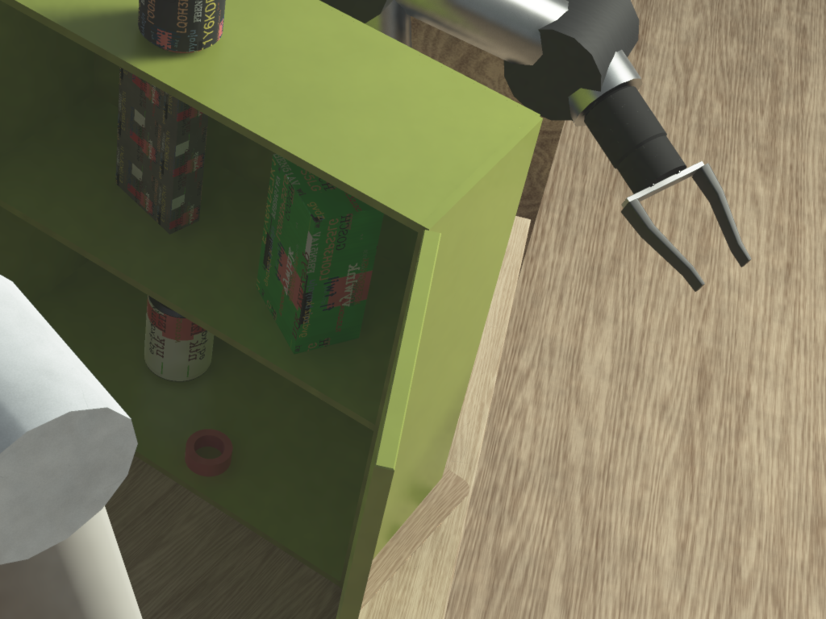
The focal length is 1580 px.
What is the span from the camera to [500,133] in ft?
4.380

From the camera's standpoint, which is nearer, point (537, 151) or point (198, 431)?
point (198, 431)

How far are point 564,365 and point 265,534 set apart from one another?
1472 millimetres

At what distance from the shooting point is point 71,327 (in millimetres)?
1765

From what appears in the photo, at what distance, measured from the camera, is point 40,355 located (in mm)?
781

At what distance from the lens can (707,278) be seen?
10.672ft

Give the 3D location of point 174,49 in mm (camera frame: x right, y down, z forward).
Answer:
(-200, -219, 1331)

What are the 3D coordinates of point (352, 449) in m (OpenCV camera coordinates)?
(-0.066, 0.151, 1.709)

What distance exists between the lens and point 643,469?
286.5 cm

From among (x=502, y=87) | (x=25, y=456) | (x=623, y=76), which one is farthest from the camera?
(x=502, y=87)

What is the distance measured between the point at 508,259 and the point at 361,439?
1.207 feet

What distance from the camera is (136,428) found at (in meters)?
1.681

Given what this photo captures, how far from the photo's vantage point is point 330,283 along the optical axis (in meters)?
1.406

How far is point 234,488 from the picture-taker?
1.647m

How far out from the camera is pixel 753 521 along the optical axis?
282.1 cm

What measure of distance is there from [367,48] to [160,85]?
0.623ft

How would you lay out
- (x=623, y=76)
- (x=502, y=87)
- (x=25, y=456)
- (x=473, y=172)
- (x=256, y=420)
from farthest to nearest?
(x=502, y=87), (x=256, y=420), (x=623, y=76), (x=473, y=172), (x=25, y=456)

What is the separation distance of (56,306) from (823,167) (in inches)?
88.80

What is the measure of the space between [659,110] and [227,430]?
215.4cm

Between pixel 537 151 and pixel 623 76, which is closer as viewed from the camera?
pixel 623 76

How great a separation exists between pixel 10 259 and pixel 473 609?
1.183 metres

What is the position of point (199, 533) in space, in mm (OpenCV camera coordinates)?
(-217, 228, 1612)
